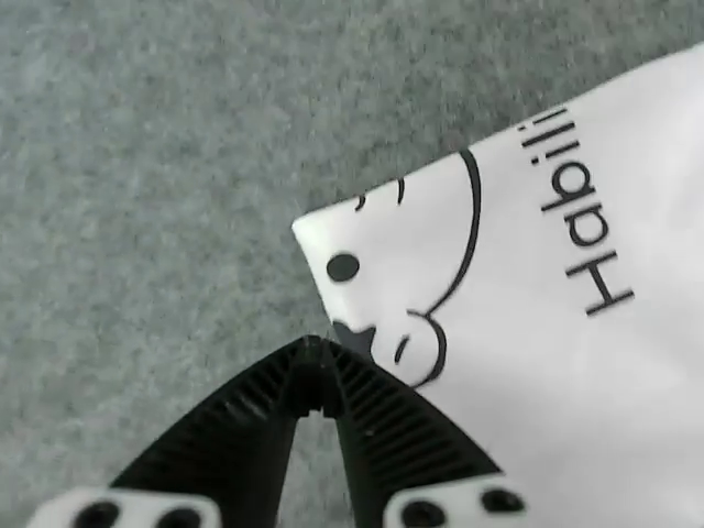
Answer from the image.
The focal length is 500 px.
[request] How far do you reckon the point at (435, 326) is from the point at (592, 162)? Measure in meters. No need to be exact. Tell me briefly.
[reply] The distance is about 0.08 m.
[request] Is the point at (179, 190) more than 0.08 m from where the picture was taken?
[reply] yes
[request] What distance is the point at (594, 138) from the camera at? Measure in meters. No need to be exact. Tell me briefly.
[reply] The depth is 0.18 m.
